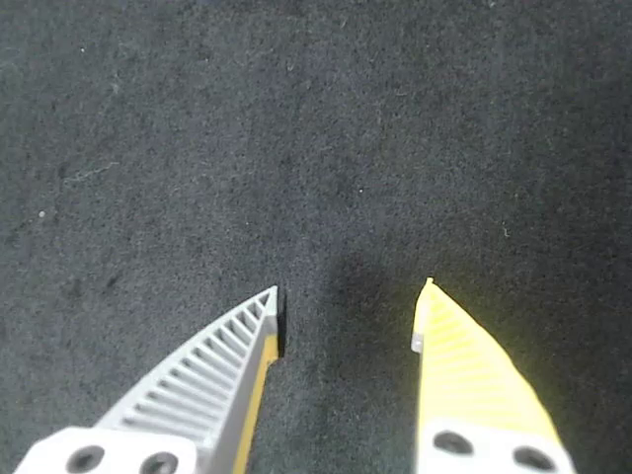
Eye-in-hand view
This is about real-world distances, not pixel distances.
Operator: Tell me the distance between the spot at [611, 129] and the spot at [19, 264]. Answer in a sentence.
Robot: As the crow flies, the spot at [611, 129] to the spot at [19, 264] is 204 mm.
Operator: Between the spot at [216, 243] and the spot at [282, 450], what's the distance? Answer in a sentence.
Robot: The straight-line distance between the spot at [216, 243] and the spot at [282, 450] is 71 mm.
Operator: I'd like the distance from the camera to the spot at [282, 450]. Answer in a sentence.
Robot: The spot at [282, 450] lies at roughly 145 mm from the camera.
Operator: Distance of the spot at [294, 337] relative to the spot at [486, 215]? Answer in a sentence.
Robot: Taking depth into account, the spot at [486, 215] and the spot at [294, 337] are 73 mm apart.
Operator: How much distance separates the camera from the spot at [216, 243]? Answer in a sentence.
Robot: From the viewpoint of this photo, the spot at [216, 243] is 153 mm away.
